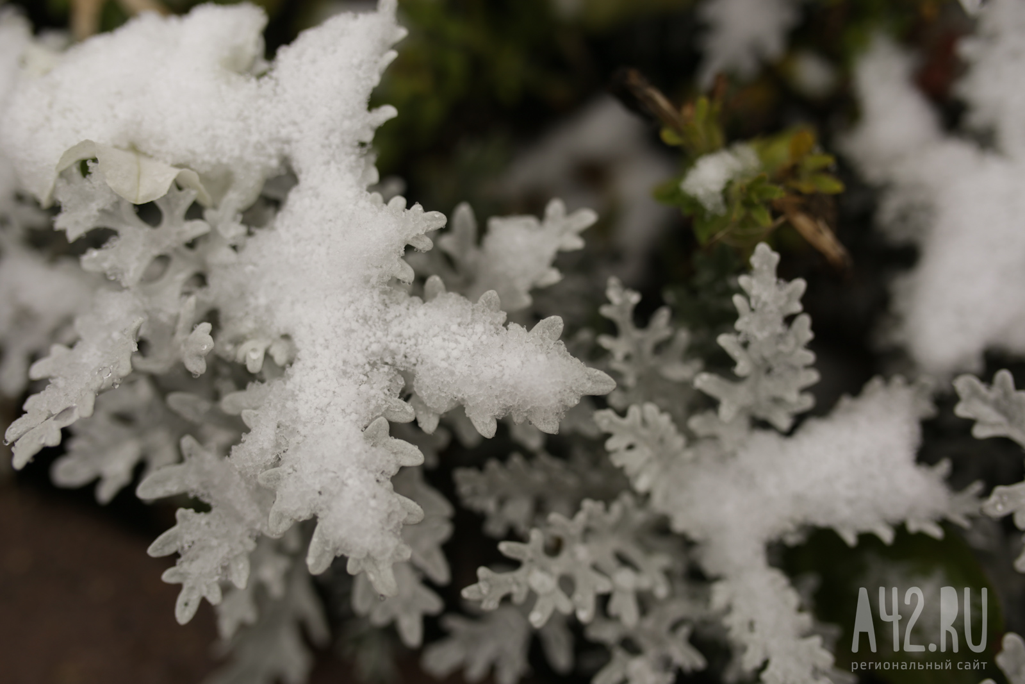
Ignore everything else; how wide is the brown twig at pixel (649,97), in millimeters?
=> 6
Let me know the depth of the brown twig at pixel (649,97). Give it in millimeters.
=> 208
